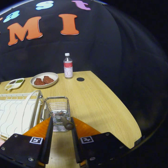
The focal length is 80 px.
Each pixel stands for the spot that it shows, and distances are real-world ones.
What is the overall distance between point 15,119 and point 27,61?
0.555 meters

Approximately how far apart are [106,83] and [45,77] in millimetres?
608

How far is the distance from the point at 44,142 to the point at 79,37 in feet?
2.292

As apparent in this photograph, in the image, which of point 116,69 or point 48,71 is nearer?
point 48,71

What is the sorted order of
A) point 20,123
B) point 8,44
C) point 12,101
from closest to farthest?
point 20,123, point 12,101, point 8,44

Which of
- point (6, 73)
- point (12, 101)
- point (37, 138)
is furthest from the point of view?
point (6, 73)

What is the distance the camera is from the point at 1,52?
332mm

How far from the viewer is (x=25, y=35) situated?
360mm

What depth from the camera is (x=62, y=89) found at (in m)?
0.394

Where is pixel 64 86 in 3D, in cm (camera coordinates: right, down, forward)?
(-11.0, 1.6, 42.4)

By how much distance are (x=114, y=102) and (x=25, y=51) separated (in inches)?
29.10

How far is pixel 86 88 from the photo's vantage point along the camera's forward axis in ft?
1.379

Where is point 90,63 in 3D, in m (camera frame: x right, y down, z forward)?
(0.064, -0.214, 0.674)

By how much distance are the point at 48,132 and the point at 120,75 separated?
0.852 meters

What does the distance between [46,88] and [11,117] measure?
27.1cm

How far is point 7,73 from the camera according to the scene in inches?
18.25

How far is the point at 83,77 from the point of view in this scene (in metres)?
0.547

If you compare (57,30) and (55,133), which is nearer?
(55,133)

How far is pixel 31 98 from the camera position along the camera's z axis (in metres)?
0.288

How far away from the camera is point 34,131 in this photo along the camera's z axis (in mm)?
67

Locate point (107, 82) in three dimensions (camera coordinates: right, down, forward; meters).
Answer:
(0.263, -0.017, 0.814)

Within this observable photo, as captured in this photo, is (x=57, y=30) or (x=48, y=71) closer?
(x=57, y=30)

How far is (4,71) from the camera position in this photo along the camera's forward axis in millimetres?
438
